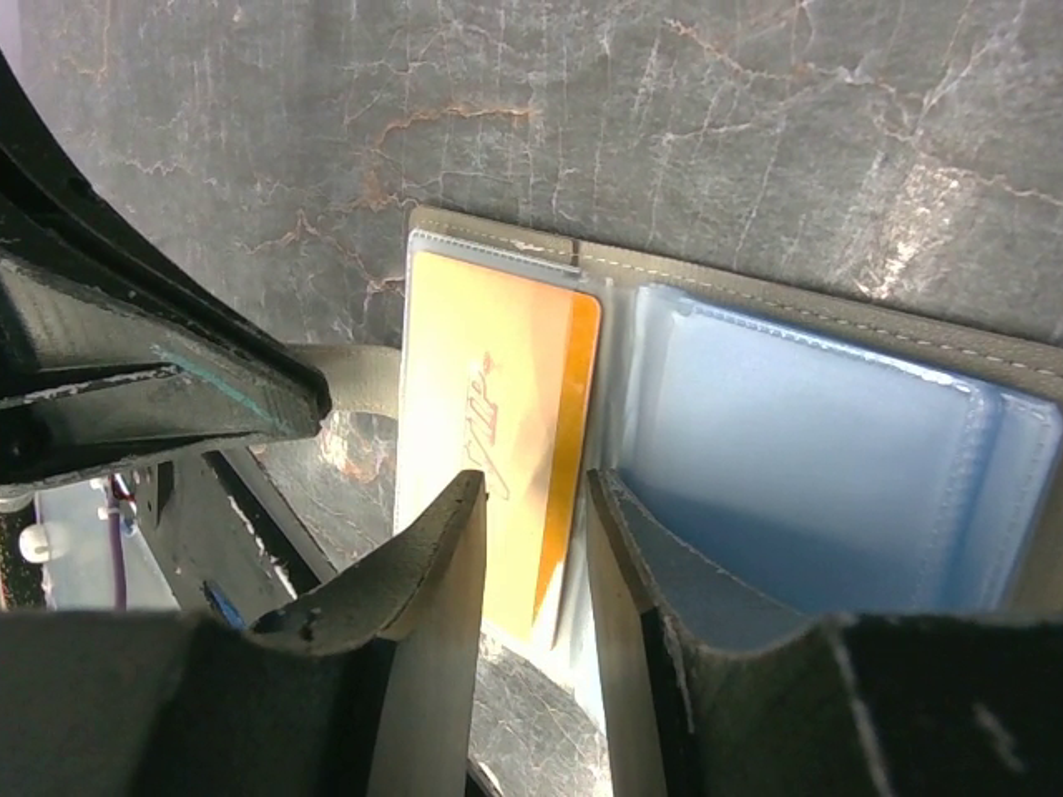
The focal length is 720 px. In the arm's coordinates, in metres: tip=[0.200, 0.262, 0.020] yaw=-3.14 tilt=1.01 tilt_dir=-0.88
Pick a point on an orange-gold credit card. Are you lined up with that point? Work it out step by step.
Orange-gold credit card: at (499, 382)
Where the gripper would land if lowered vertically: (558, 477)
Error right in the picture: about -0.019 m
Error up in the picture: about 0.018 m
Picture right, in the arm's axes = (cos(yaw), sin(yaw)) = (cos(-3.14), sin(-3.14)) = (-1.000, -0.002)
Picture up, in the arm's axes = (-sin(yaw), cos(yaw)) = (0.002, -1.000)
Move = error right * picture right + error up * picture up = -0.019 * (-1.000, -0.002) + 0.018 * (0.002, -1.000) = (0.019, -0.018) m
Target = tip + move = (0.200, 0.262) + (0.019, -0.018) = (0.219, 0.244) m
Distance to move = sqrt(0.019^2 + (-0.018)^2) = 0.026 m
Lined up (within 0.02 m)? 0.026 >= 0.02, so no
